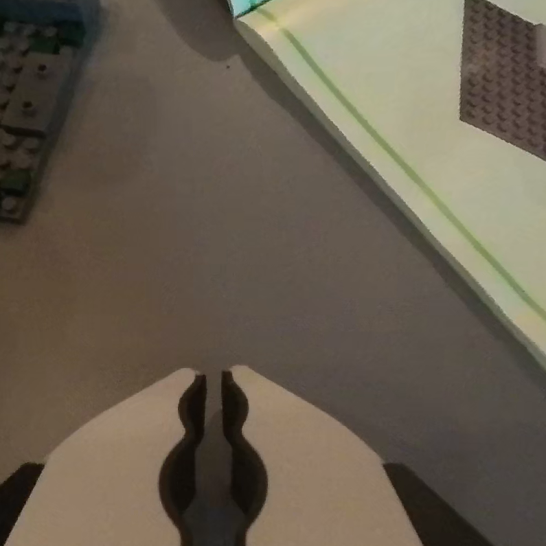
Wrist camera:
Operator: How far back from the lens is the surface at column 274, row 399, in centimeters? A rough figure will do. Digits only.
Robot: 11
Operator: So how far away from us is the surface at column 428, row 12 in this picture, in centimeters? A rough figure will do. Digits only.
Robot: 23
Operator: Which of these is closer to the viewer: the surface at column 433, row 89 or the surface at column 280, row 436?
Robot: surface at column 280, row 436
Operator: 9cm: is the surface at column 272, row 191 farther than that from the camera?
Robot: Yes
